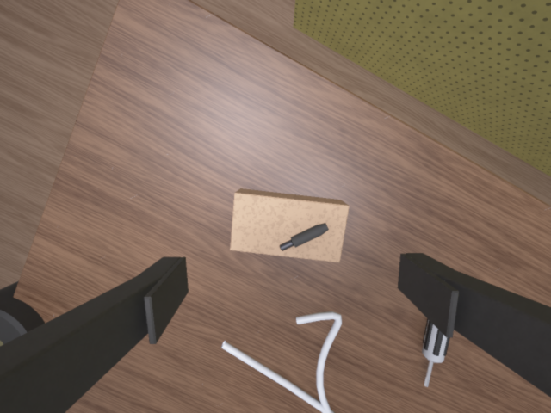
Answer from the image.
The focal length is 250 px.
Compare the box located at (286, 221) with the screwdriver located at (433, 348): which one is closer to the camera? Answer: The box
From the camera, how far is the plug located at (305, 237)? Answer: 18.9cm
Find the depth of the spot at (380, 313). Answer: 24.2cm
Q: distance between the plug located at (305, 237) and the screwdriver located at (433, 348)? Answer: 16.7cm
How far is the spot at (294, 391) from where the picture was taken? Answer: 25.3cm
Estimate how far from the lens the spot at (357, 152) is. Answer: 21.5cm
